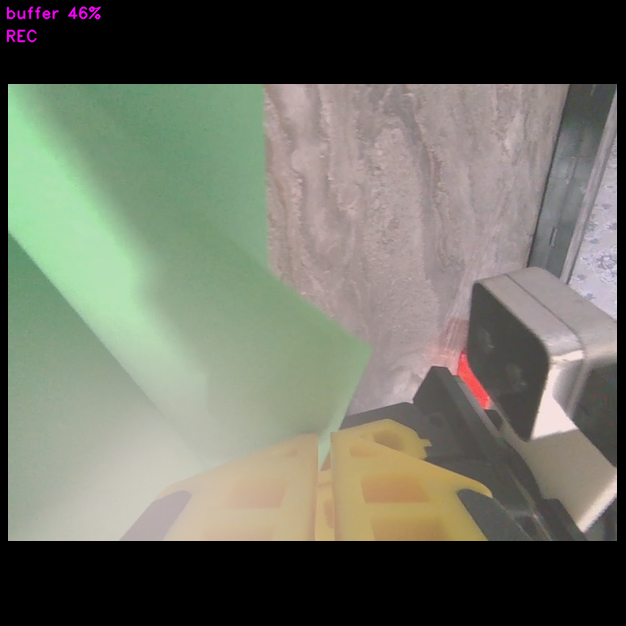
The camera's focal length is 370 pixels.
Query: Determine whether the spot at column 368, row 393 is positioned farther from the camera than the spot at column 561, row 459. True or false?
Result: true
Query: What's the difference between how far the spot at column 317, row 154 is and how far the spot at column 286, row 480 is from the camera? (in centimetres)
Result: 4.7
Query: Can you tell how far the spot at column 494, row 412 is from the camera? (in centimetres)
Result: 15.8
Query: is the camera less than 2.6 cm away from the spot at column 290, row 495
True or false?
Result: false
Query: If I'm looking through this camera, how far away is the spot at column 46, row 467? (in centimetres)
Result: 7.3
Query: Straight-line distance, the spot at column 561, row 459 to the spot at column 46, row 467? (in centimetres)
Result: 15.2
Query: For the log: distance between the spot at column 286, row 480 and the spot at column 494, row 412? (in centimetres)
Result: 12.2
